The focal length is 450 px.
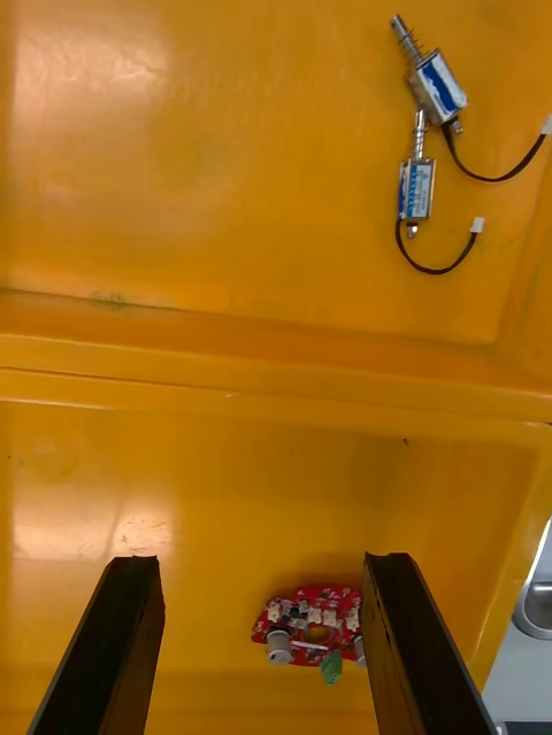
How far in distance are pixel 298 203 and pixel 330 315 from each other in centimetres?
6.4

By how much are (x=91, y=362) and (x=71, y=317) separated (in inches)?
1.71

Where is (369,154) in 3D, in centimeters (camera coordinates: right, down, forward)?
(5.5, -10.6, 23.6)

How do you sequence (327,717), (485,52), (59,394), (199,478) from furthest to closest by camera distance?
(327,717), (199,478), (485,52), (59,394)

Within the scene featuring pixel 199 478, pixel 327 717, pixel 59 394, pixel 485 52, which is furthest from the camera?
pixel 327 717

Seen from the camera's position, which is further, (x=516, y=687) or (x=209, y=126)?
(x=516, y=687)

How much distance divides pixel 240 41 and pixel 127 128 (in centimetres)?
6.9

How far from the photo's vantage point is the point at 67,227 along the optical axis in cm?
23.5

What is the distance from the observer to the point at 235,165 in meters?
0.233

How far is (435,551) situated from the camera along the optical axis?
1.005 feet

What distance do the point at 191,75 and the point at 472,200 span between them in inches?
6.35

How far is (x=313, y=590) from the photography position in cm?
29.9

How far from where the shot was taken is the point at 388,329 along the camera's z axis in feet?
0.869

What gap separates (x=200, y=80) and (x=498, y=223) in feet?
0.579

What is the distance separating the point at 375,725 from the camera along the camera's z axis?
35.0 centimetres

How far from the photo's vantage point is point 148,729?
338 millimetres

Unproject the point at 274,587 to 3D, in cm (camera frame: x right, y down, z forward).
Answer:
(0.6, 16.1, 31.3)

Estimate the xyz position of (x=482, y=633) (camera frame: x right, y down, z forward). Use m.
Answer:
(0.124, 0.159, 0.256)

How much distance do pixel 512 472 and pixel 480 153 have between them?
17.3cm

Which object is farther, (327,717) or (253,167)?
(327,717)

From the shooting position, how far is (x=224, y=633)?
0.322m

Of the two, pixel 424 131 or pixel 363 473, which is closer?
pixel 424 131

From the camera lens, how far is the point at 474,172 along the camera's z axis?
0.797 feet
